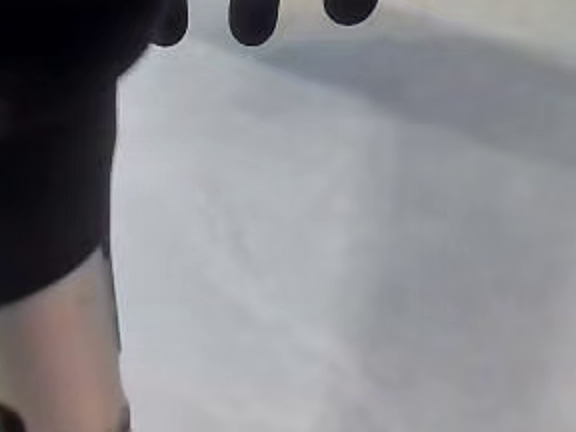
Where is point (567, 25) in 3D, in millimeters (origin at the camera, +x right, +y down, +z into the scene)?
(86, -61, 208)

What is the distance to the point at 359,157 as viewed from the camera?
0.686 ft

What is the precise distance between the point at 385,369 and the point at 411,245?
4.2cm

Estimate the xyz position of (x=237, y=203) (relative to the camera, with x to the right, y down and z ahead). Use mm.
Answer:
(-18, -5, 209)

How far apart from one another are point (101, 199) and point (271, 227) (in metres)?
0.15

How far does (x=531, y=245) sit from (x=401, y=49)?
2.97 inches

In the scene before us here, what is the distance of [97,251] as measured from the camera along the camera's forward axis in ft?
0.22

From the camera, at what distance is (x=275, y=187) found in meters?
0.21

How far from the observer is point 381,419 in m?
0.21

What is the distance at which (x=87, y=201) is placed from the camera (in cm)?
6.0

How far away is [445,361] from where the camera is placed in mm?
214

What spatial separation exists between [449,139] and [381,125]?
22 millimetres

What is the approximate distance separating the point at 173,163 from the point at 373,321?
3.38 inches

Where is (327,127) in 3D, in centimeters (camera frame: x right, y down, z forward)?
(1.2, -3.0, 20.8)

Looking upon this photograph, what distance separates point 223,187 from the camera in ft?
0.68

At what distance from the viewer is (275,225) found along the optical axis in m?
0.21

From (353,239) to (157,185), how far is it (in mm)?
69

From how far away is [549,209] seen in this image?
211mm
